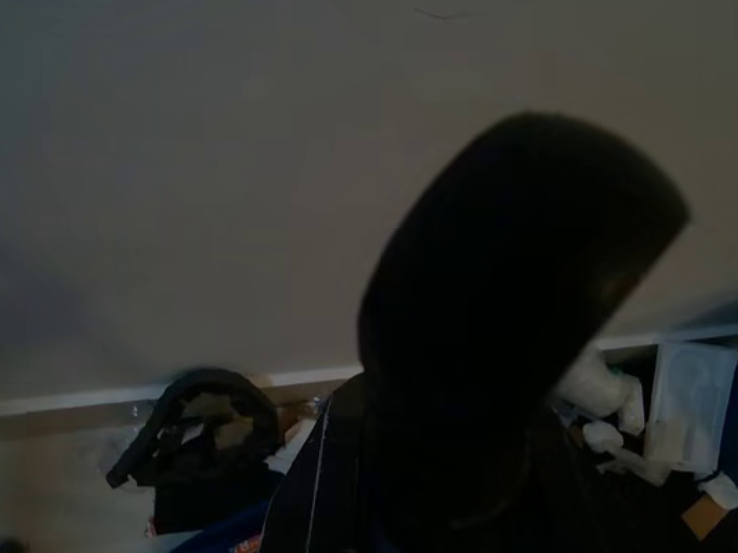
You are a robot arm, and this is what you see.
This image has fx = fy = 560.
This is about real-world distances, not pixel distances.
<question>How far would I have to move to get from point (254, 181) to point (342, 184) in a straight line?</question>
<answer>about 2.2 inches</answer>
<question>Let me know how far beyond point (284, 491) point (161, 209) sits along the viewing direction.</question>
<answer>about 11.5 inches</answer>
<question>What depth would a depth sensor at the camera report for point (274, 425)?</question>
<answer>about 24.1 inches</answer>
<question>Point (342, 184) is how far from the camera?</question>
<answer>about 14.5 inches</answer>
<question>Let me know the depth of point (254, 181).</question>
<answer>about 13.9 inches</answer>
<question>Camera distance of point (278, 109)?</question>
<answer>about 12.2 inches</answer>
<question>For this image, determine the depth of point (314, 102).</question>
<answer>about 12.2 inches</answer>
